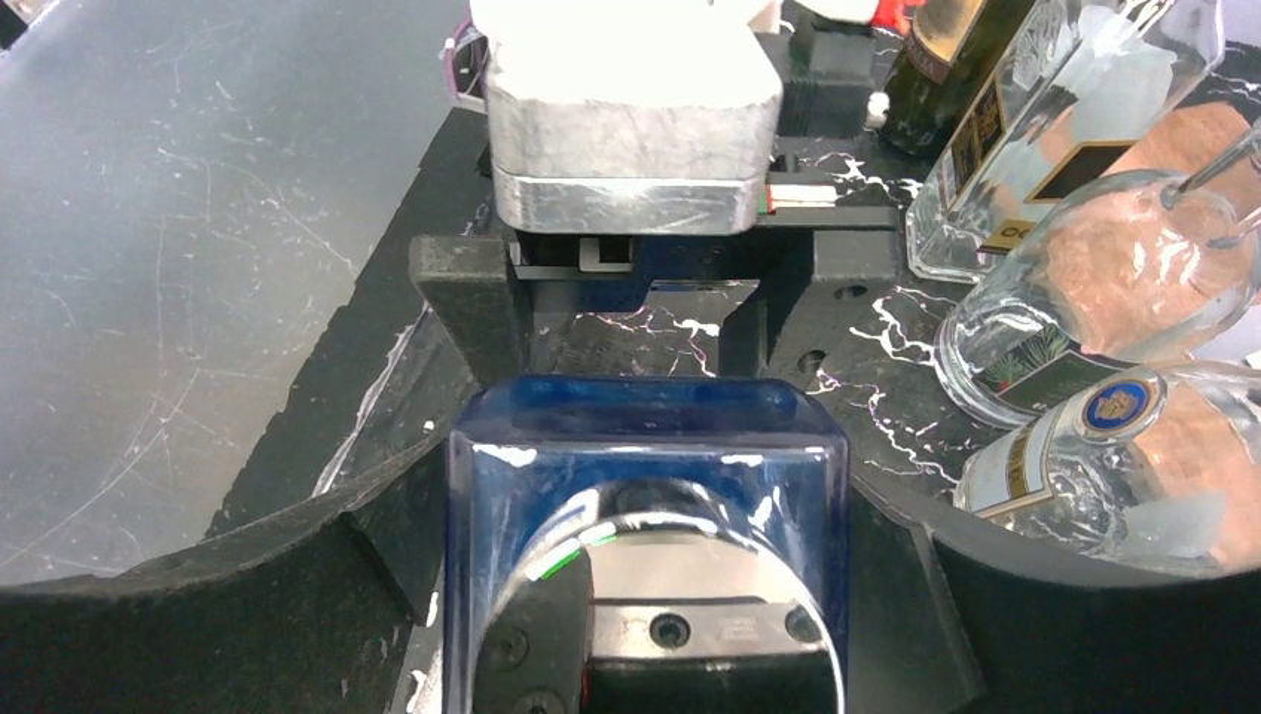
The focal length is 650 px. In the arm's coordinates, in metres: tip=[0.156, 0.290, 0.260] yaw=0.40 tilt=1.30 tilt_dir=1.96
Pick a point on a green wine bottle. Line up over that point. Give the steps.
Green wine bottle: at (961, 36)
Going straight down, the gripper lands at: (623, 446)
Gap right in the image ≈ 0.215 m
Gap up in the image ≈ 0.304 m
Image right, in the arm's axes = (cos(yaw), sin(yaw)) = (cos(0.40), sin(0.40)) = (0.921, 0.389)
Image up, in the arm's axes = (-sin(yaw), cos(yaw)) = (-0.389, 0.921)
Move = gap right * image right + gap up * image up = 0.215 * (0.921, 0.389) + 0.304 * (-0.389, 0.921) = (0.080, 0.364) m
Target = tip + move = (0.156, 0.290) + (0.080, 0.364) = (0.236, 0.654) m
Distance to move = sqrt(0.080^2 + 0.364^2) = 0.373 m
Lined up to begin with (within 0.02 m)? 0.373 >= 0.02, so no
